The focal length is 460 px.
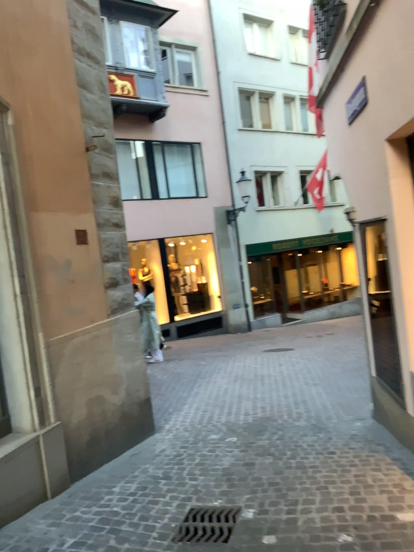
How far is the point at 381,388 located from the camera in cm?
426

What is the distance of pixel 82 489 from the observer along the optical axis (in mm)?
3607

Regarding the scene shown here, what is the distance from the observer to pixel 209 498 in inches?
131

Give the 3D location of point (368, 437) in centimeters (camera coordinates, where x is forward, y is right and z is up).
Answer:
(420, 147, -152)

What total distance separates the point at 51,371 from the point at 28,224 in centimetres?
116

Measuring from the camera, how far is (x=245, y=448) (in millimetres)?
4238

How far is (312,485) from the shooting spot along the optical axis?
10.9 feet

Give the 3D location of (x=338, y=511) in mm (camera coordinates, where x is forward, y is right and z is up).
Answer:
(2902, 829, -1508)

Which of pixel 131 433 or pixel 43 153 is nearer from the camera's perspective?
pixel 43 153

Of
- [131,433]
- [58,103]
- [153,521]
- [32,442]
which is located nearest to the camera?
[153,521]

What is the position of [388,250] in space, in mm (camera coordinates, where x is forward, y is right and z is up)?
(3662, 1438, 157)

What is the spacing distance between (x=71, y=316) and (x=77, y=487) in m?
1.36

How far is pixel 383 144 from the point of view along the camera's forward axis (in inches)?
136

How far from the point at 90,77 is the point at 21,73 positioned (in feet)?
3.69

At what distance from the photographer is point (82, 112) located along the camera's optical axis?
4.44 m

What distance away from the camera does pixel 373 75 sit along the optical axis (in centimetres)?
352

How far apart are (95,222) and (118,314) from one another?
0.97 m

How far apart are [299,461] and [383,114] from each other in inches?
109

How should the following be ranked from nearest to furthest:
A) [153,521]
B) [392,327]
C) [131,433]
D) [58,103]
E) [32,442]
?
[153,521], [32,442], [392,327], [58,103], [131,433]

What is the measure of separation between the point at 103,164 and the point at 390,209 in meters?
2.78

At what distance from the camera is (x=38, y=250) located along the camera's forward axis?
145 inches

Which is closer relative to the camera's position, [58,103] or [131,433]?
[58,103]
